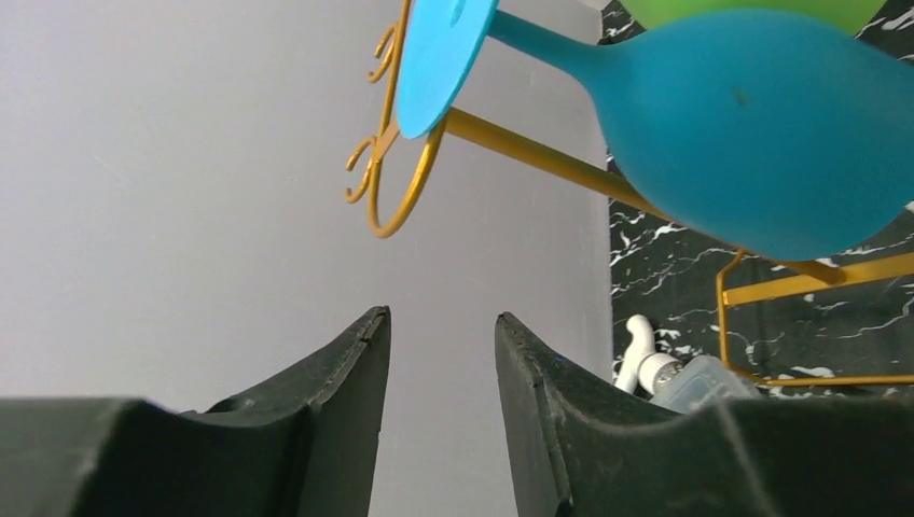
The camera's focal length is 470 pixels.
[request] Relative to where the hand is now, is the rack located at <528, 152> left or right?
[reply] My answer: right.
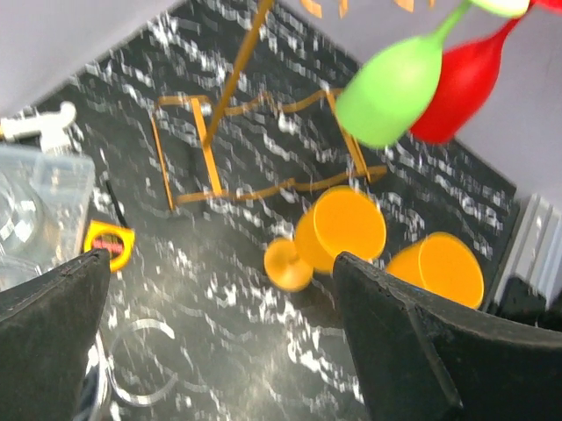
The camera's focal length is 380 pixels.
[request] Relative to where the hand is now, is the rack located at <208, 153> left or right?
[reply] My answer: left.
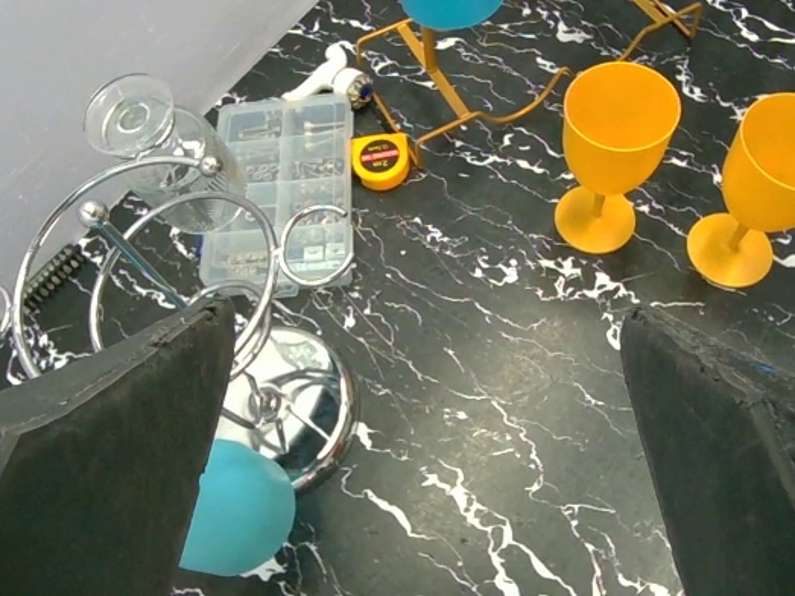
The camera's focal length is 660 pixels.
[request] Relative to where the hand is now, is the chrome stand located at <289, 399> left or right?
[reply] My answer: left.
